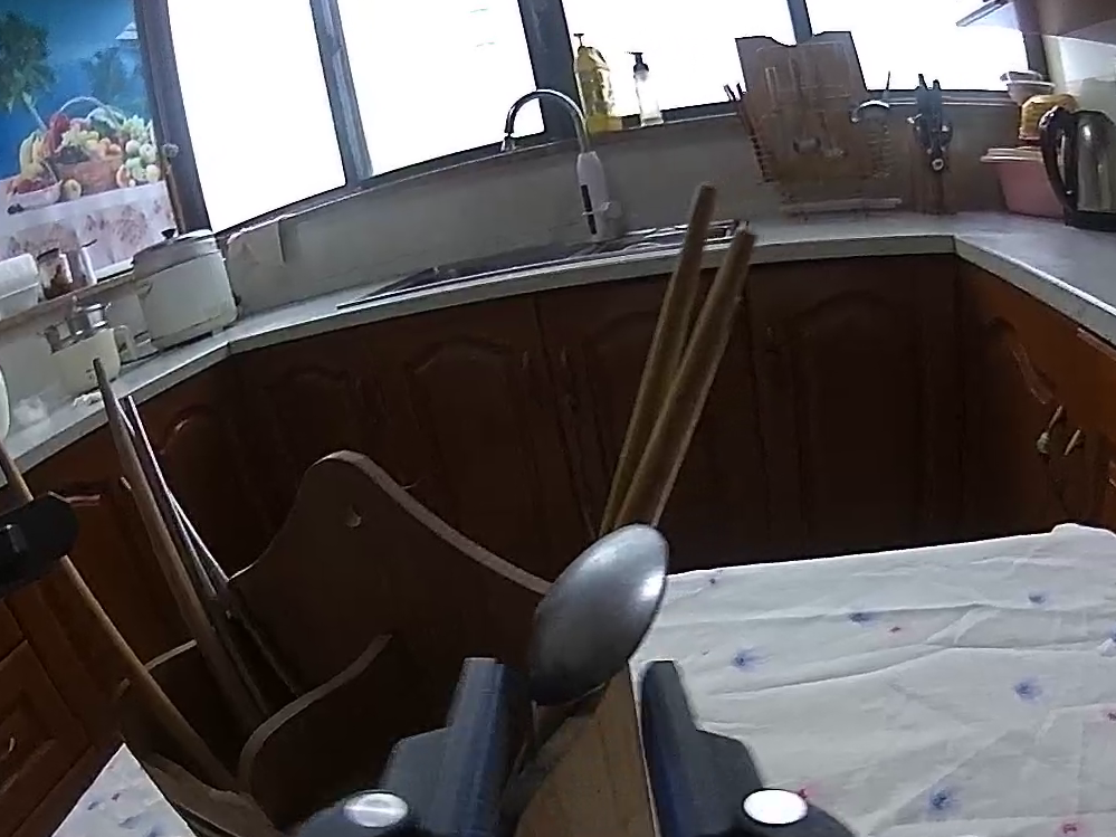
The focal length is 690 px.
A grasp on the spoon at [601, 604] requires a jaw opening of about 18 mm.
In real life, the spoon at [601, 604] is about 36 mm long.
